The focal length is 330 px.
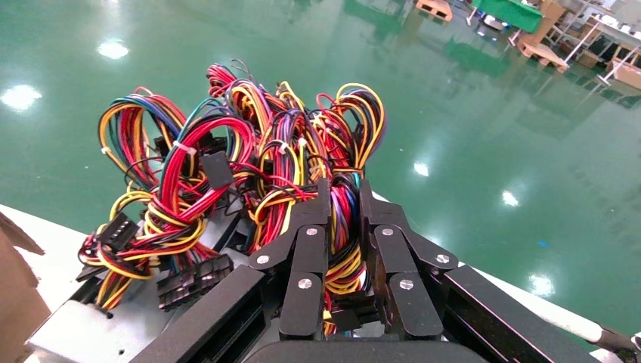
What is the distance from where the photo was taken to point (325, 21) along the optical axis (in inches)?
122.09

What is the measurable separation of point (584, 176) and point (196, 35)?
3.139 metres

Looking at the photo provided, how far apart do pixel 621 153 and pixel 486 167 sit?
6.162 feet

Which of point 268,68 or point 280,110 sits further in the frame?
point 268,68

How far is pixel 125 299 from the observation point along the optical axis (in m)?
0.222

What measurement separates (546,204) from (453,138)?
2.477 ft

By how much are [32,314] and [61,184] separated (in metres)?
1.164

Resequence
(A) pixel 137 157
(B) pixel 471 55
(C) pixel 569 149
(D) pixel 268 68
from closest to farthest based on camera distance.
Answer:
(A) pixel 137 157, (D) pixel 268 68, (C) pixel 569 149, (B) pixel 471 55

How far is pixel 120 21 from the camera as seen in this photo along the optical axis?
212.1cm

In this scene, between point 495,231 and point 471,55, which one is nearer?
point 495,231

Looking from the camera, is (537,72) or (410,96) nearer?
(410,96)

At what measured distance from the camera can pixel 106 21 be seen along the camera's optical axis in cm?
207.7

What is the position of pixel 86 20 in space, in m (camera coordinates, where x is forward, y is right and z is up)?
(2.022, -1.463, 1.020)

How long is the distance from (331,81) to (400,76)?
708mm

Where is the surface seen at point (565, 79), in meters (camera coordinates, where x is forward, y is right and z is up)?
(4.020, 2.994, 1.301)

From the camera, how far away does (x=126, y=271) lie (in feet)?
0.664

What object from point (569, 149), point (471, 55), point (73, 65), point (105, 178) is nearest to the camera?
point (105, 178)

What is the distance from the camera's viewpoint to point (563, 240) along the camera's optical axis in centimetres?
201.6

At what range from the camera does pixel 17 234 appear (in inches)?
13.15

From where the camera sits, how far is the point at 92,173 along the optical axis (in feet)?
4.508

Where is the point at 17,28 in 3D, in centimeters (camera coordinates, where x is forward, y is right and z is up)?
(180.1, -167.5, 86.3)

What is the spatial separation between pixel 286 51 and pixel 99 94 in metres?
1.329

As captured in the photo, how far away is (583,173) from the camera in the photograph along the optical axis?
2624 mm
